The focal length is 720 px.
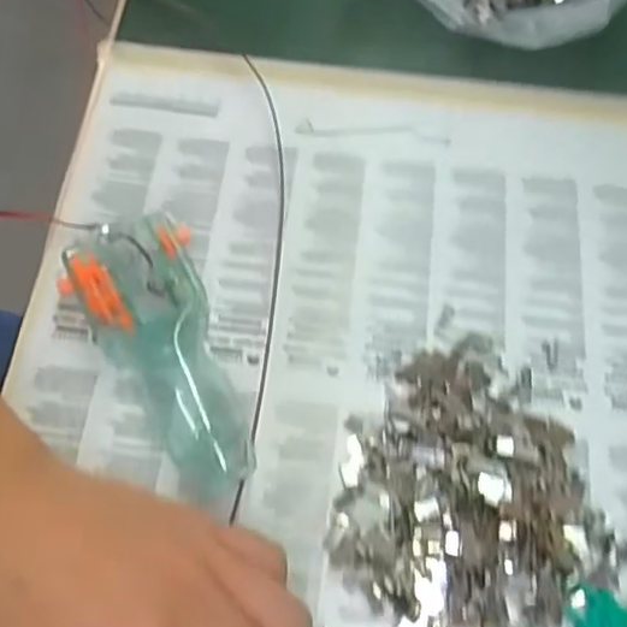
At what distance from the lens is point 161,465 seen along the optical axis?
0.980 feet

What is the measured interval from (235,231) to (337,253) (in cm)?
5.0

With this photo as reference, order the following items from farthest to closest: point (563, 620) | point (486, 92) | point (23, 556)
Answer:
point (486, 92), point (563, 620), point (23, 556)

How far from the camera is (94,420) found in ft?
0.999

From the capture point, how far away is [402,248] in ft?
1.110

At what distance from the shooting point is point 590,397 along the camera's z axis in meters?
0.317

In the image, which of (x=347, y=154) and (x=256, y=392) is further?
(x=347, y=154)

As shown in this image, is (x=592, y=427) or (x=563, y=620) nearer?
(x=563, y=620)

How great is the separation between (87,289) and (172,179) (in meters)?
0.080

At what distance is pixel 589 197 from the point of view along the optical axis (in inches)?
14.01

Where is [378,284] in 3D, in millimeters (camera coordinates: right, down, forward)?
(30, -14, 333)

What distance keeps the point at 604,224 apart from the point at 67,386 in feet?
0.854

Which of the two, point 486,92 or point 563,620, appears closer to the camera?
point 563,620

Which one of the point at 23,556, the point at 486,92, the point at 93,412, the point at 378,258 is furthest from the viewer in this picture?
the point at 486,92

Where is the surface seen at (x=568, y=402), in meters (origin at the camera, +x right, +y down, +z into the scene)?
(0.110, 0.038, 0.315)

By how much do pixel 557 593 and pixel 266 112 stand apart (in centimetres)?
25.5

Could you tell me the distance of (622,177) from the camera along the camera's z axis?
1.179 feet

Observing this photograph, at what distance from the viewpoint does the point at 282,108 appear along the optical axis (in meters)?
0.369

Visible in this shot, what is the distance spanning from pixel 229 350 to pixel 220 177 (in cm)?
9.3

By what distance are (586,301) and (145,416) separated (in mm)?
204

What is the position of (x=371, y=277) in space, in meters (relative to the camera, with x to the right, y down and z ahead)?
(0.027, -0.017, 0.333)

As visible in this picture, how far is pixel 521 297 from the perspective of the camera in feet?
1.087

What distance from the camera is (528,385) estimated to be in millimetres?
317
